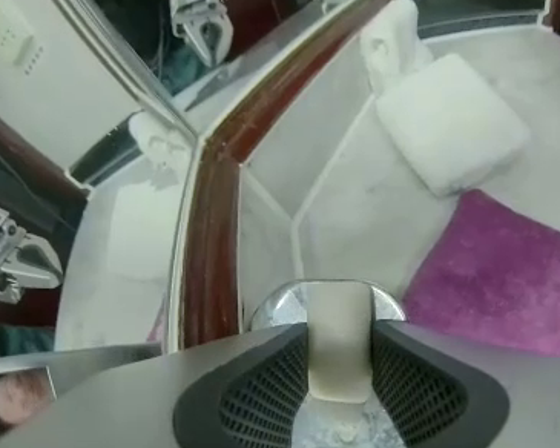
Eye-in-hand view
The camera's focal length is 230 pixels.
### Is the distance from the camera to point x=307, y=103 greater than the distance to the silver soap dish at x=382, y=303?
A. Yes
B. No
A

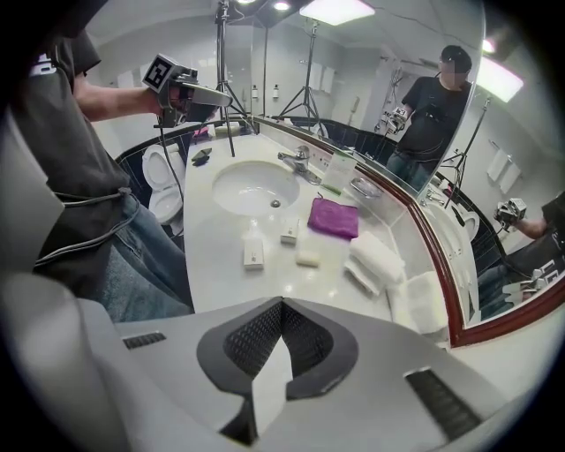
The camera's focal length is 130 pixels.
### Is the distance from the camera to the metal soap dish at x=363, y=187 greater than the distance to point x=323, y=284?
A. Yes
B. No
A

